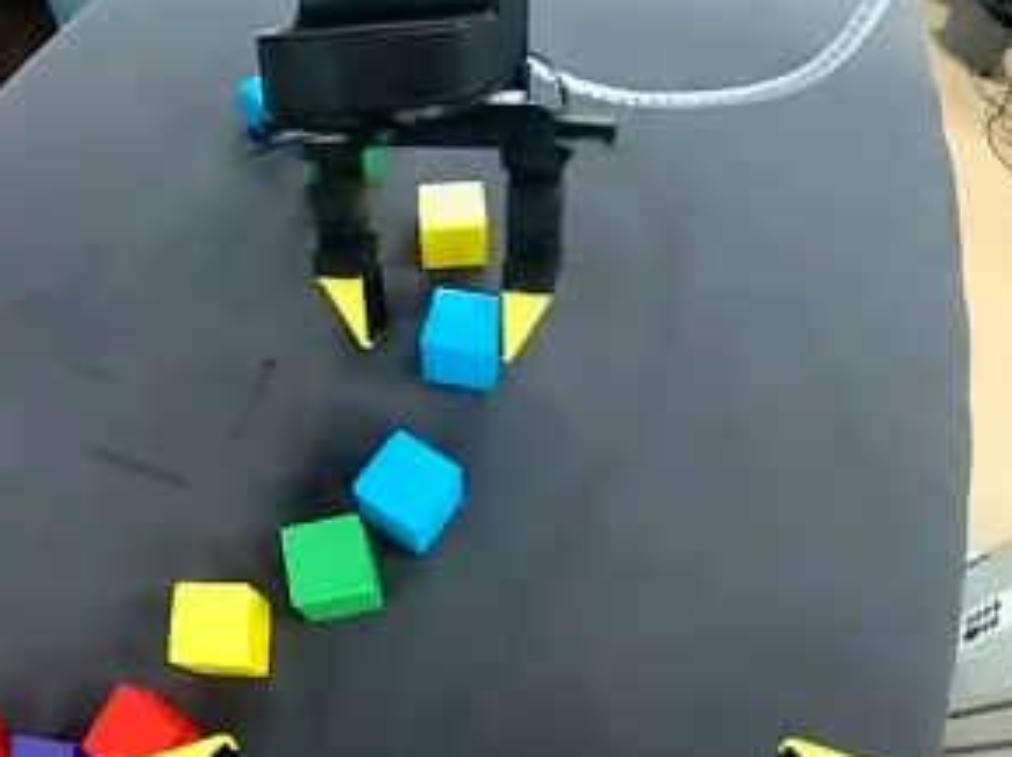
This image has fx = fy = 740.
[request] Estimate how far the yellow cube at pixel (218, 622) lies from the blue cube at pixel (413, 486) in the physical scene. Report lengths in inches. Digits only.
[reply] 3.4
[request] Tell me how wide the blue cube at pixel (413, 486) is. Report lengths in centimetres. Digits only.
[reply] 3.6
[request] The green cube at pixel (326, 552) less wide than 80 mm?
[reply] Yes.
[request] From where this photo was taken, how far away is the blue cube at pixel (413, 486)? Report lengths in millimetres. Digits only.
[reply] 267
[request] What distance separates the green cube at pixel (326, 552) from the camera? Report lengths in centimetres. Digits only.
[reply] 25.7
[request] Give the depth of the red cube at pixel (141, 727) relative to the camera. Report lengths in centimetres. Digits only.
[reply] 22.8
